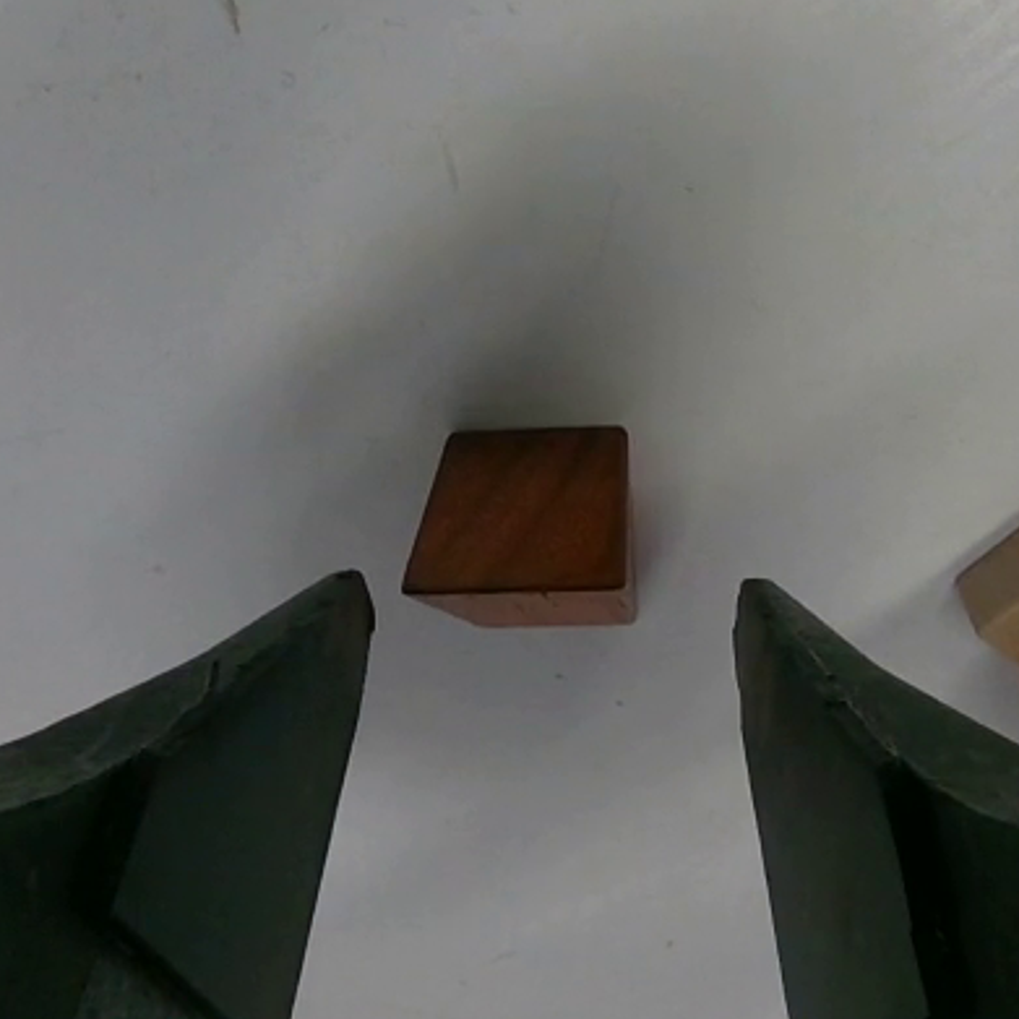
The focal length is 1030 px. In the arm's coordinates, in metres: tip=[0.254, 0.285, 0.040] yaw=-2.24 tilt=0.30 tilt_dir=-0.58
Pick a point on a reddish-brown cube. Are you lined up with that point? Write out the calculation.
Reddish-brown cube: at (525, 527)
Going straight down, the gripper lands at: (547, 595)
Offset right in the image: about -0.004 m
Offset up in the image: about 0.013 m
Image right, in the arm's axes = (cos(yaw), sin(yaw)) = (cos(-2.24), sin(-2.24)) = (-0.620, -0.784)
Image up, in the arm's axes = (-sin(yaw), cos(yaw)) = (0.784, -0.620)
Move = offset right * image right + offset up * image up = -0.004 * (-0.620, -0.784) + 0.013 * (0.784, -0.620) = (0.013, -0.005) m
Goal = tip + move = (0.254, 0.285) + (0.013, -0.005) = (0.267, 0.280) m
Distance to move = sqrt(0.013^2 + (-0.005)^2) = 0.014 m
Lined up (within 0.02 m)? 0.014 < 0.02, so yes
